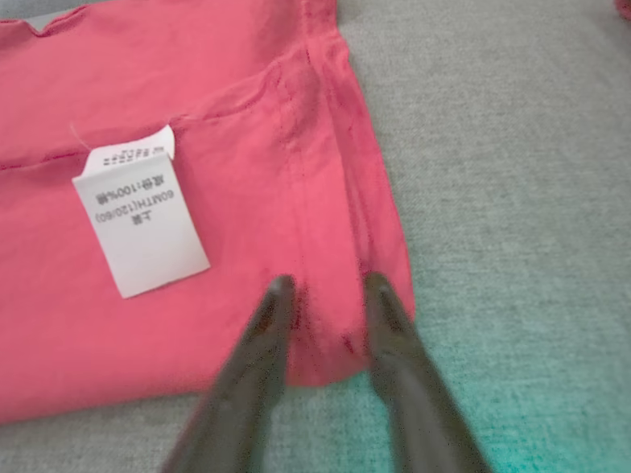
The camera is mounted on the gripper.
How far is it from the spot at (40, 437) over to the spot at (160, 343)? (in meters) Best guess: 0.037 meters.
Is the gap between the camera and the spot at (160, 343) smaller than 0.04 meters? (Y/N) N.
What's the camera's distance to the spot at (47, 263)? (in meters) Around 0.113 meters.
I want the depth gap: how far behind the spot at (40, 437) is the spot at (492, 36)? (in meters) 0.079 meters.
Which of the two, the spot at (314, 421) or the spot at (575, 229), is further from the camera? Looks like the spot at (575, 229).
